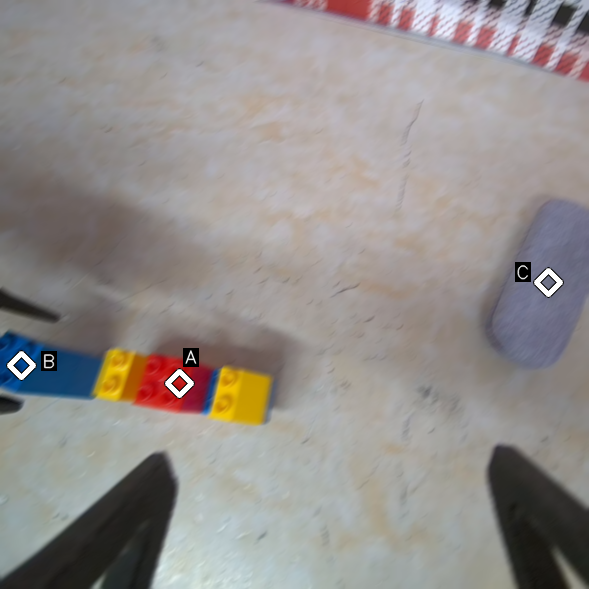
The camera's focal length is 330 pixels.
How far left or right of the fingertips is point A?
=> It's 10.2 centimeters left.
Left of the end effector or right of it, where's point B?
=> Pretty sure it's left.
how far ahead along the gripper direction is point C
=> About 19.5 centimeters.
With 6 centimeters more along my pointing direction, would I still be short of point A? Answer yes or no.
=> yes
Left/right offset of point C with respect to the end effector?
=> That's 18.6 centimeters right.
